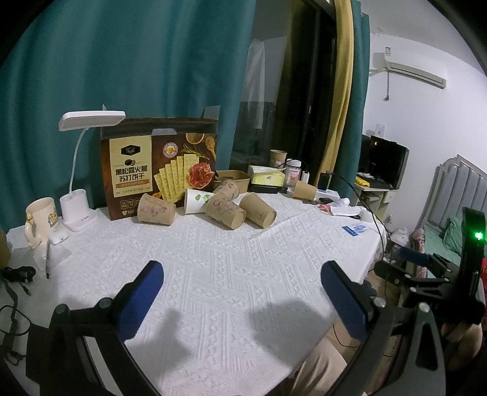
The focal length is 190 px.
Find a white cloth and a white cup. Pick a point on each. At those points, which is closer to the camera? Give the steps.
White cloth: at (240, 308), depth ≈ 26.1 cm
White cup: at (195, 198), depth ≈ 48.1 cm
Compare the depths: 26.1 < 48.1
Answer: white cloth
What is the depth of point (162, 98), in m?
0.477
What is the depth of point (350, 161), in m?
1.053
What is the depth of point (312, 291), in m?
0.303
